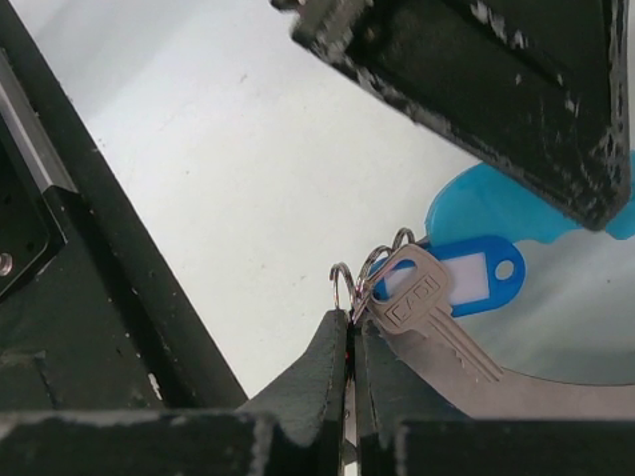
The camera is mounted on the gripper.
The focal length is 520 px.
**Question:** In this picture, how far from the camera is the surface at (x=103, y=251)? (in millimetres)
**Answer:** approximately 314mm

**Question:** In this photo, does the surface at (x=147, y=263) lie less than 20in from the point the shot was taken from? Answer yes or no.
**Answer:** yes

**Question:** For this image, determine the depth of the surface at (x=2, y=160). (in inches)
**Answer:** approximately 14in

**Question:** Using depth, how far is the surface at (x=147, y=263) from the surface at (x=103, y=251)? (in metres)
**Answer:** approximately 0.03m

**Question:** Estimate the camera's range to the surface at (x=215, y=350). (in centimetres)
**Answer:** approximately 27cm

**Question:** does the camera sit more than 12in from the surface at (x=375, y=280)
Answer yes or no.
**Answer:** no

